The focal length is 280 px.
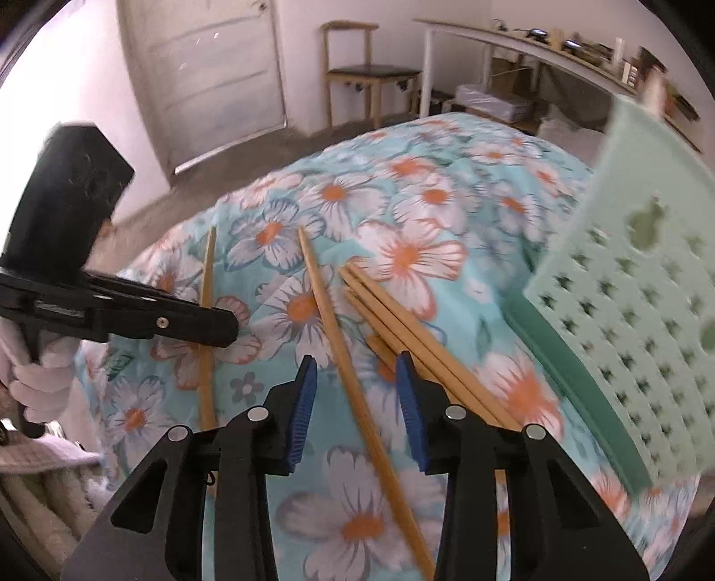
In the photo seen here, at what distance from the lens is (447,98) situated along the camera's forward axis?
4.519ft

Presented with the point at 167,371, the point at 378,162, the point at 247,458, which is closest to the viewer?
the point at 247,458

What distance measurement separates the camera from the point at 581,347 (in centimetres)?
10.8

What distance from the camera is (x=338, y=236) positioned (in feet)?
0.590

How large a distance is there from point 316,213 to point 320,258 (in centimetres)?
4.1

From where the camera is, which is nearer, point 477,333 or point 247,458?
point 247,458

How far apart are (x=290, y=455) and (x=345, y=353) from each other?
0.228 ft

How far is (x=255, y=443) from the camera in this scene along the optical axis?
0.218 feet

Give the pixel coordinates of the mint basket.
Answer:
(625, 334)

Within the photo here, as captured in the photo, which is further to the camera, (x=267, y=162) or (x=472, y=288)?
(x=267, y=162)

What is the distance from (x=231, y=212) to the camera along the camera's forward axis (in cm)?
19.8

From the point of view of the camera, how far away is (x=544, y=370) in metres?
0.124

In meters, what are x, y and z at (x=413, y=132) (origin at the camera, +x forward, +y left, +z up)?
(0.291, -0.073, 0.201)

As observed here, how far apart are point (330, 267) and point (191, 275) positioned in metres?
0.098

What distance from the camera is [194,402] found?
118mm

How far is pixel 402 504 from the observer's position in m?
0.091

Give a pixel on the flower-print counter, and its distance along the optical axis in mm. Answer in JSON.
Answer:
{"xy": [447, 187], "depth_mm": 189}

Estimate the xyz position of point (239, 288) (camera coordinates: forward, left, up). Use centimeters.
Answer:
(15.8, 7.0, 0.4)

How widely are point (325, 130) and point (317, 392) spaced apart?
5.512ft

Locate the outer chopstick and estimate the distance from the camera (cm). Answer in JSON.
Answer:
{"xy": [207, 277], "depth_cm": 16.0}
